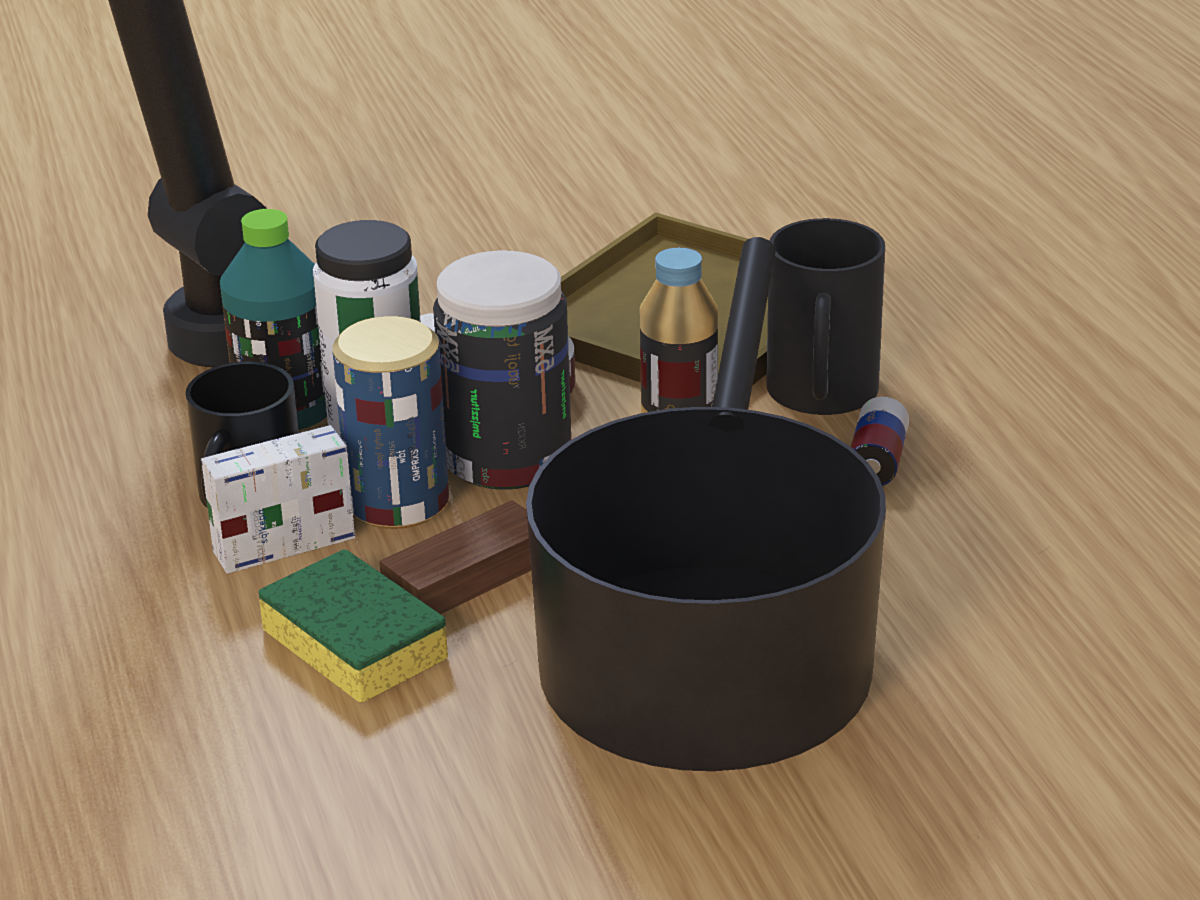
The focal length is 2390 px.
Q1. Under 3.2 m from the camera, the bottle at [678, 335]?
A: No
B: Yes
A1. B

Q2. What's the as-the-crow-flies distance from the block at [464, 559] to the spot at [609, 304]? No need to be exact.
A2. 0.4 m.

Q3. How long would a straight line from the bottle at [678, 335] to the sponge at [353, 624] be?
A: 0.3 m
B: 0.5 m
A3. A

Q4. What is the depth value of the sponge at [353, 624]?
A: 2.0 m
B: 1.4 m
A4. B

